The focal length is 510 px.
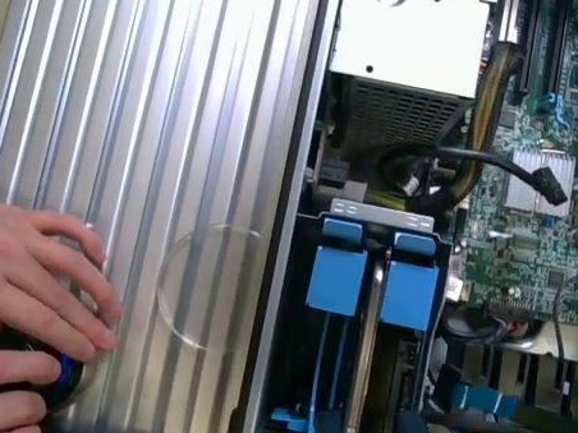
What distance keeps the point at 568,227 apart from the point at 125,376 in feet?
1.11

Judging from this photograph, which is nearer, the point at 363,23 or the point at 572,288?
the point at 363,23

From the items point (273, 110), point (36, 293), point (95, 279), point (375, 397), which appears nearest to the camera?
point (375, 397)

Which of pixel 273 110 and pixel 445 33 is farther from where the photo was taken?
pixel 273 110

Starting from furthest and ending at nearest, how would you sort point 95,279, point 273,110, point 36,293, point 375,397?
point 273,110 → point 95,279 → point 36,293 → point 375,397

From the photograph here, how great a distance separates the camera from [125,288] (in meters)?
0.38

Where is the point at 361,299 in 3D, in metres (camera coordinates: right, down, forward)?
(0.032, 0.037, 0.220)

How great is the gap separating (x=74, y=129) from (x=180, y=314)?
16.5cm

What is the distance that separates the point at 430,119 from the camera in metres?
0.24

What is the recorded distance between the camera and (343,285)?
212mm

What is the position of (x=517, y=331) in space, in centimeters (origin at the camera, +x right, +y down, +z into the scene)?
(16.6, 8.4, 34.9)

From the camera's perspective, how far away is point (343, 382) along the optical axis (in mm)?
226

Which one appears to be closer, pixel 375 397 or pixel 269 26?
pixel 375 397

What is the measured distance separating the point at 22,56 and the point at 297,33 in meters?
0.21

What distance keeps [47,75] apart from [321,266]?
0.31m

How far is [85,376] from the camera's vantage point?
37.0cm

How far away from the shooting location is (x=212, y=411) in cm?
36.4

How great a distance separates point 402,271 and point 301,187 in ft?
0.18

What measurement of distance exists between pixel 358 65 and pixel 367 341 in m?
0.12

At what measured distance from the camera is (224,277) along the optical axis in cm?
37.9

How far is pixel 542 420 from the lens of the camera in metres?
0.18

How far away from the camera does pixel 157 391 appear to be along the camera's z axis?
1.214 feet

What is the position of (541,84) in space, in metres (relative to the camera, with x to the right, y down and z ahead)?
(0.185, -0.097, 0.357)
